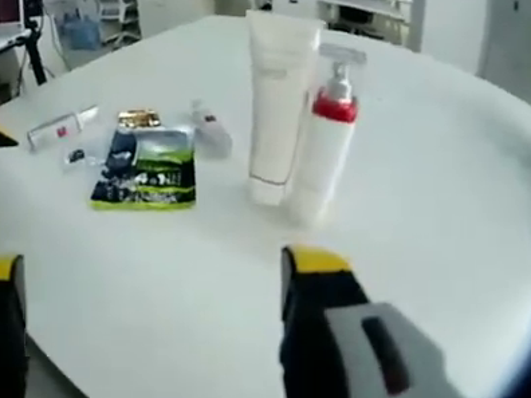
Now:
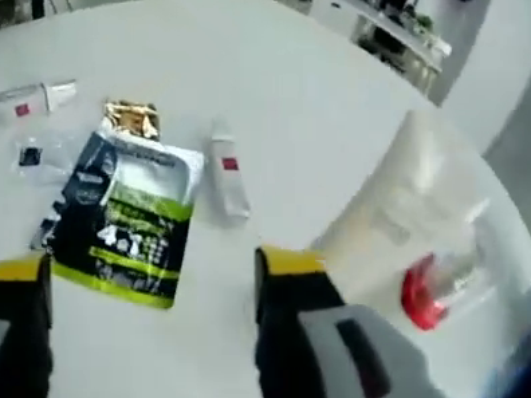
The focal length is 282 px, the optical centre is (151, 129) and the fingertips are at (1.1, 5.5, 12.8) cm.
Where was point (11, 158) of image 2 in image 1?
[63, 160]
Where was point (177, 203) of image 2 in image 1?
[183, 152]
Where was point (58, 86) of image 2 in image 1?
[84, 112]
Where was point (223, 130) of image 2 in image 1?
[201, 105]
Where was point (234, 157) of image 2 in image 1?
[212, 115]
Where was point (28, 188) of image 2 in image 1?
[80, 170]
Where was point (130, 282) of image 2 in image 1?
[162, 199]
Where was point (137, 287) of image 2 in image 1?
[167, 201]
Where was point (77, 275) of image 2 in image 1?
[124, 205]
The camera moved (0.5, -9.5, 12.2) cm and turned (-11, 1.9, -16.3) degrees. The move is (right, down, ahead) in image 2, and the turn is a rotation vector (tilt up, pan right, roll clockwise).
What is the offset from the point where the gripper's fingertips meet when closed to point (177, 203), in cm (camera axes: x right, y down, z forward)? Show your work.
Same point in image 1: (183, 152)
Lens distortion: small
With the camera's turn undone = (183, 152) rotated by (11, -1.9, 16.3) degrees = (174, 105)
Disparity in y = 105 - 203 = -98 px
Pixels from centre = 105 - 129 = -24 px
Depth = (focal length × move down - pixels from centre × move ahead) / disparity = (282 × (-9.5) - (-24) × 12.2) / (-98) = (-2679 - (-292.8)) / (-98) = -2386.2 / (-98) = 24.3 cm
Right of the camera = (x - centre x) × depth / focal length = (177 - 151) × 24.3 / 282 = 2.2 cm
Down from the camera = (y - centre y) × depth / focal length = (203 - 129) × 24.3 / 282 = 6.4 cm
Offset = (right, down, depth) - fingertips = (2.2, 6.4, 24.3) - (1.1, 5.5, 12.8) = (1.1, 0.9, 11.5) cm
Between the fingers? no
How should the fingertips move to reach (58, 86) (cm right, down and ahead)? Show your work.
Same point in image 1: (84, 112)
Lens distortion: small
With the camera's turn undone = (84, 112) rotated by (11, -1.9, 16.3) degrees = (87, 36)
Disparity in y = 36 - 86 = -50 px
Pixels from centre = 36 - 129 = -93 px
Depth = (focal length × move down - pixels from centre × move ahead) / disparity = (282 × (-9.5) - (-93) × 12.2) / (-50) = (-2679 - (-1134.6)) / (-50) = -1544.4 / (-50) = 30.9 cm
Right of the camera ≈ -10.8 cm
Down from the camera ≈ -5.0 cm
Offset = (right, down, depth) - fingertips = (-10.8, -5.0, 30.9) - (1.1, 5.5, 12.8) = (-11.9, -10.5, 18.1) cm
Between the fingers? no
